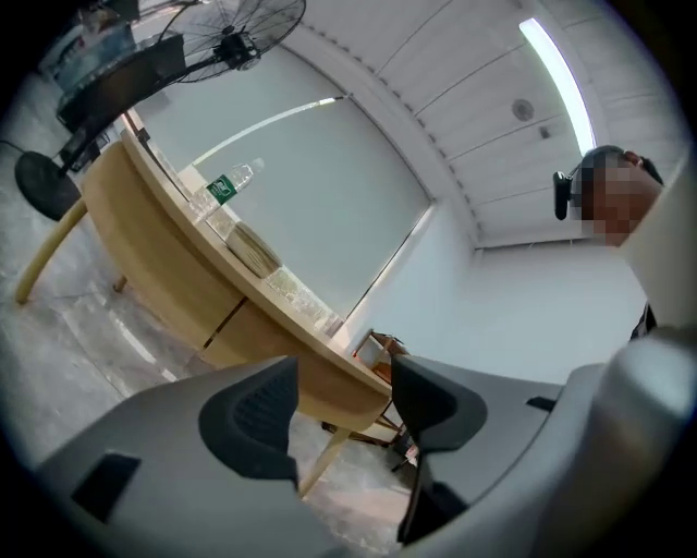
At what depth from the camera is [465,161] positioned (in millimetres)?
1863

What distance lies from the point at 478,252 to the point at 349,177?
2.588 metres

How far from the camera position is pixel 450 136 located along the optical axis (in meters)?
1.721

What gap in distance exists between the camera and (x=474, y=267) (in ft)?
7.876

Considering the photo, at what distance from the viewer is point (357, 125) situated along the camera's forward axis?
5.618 feet

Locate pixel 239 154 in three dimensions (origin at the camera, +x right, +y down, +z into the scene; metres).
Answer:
(-0.974, -1.053, 1.105)

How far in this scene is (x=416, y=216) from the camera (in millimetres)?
2111

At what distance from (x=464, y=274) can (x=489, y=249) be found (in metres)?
0.797

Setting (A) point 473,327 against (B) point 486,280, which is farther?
(B) point 486,280

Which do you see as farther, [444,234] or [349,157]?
[444,234]

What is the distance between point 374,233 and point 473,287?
70.92 inches

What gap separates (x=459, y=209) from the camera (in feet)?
7.476

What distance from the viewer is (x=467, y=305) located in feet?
6.755

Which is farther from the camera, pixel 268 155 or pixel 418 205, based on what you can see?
pixel 418 205

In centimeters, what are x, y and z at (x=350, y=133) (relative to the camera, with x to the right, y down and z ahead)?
(0.5, -169.8, 165.0)

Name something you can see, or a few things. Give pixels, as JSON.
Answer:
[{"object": "table", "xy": [173, 295]}]

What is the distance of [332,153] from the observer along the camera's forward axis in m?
1.538

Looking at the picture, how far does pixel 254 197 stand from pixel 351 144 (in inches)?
50.63
